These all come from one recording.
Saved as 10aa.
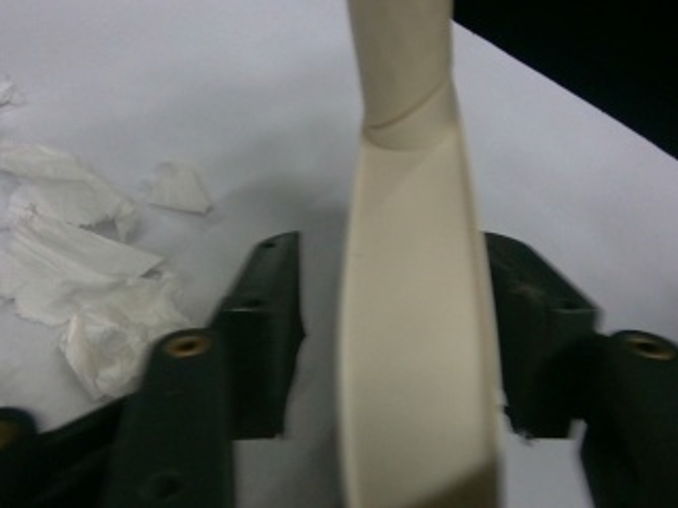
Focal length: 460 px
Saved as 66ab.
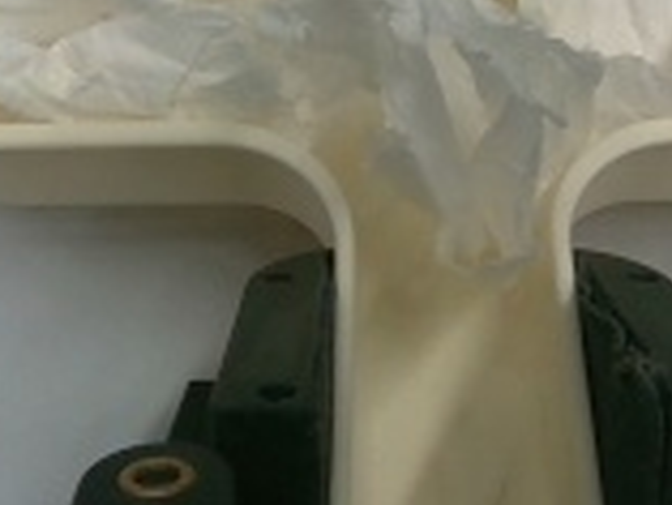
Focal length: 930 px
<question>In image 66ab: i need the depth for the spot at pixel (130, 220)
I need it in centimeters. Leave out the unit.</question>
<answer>14.7</answer>
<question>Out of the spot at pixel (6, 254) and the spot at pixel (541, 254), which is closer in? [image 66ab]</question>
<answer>spot at pixel (541, 254)</answer>
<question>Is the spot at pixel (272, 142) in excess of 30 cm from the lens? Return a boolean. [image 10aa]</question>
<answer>False</answer>
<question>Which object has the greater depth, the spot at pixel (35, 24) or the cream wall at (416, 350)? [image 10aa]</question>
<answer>spot at pixel (35, 24)</answer>
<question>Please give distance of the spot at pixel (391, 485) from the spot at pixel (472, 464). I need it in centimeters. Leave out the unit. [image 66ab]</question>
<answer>0.8</answer>
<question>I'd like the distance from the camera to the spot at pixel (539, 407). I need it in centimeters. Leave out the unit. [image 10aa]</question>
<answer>7.7</answer>
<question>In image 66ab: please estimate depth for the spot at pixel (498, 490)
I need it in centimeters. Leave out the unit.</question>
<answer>8.7</answer>
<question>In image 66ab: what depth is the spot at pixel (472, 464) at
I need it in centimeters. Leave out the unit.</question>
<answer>8.9</answer>
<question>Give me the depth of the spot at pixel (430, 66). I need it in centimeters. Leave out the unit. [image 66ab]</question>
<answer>9.6</answer>
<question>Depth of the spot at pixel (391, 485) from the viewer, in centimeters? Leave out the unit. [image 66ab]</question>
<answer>9.0</answer>
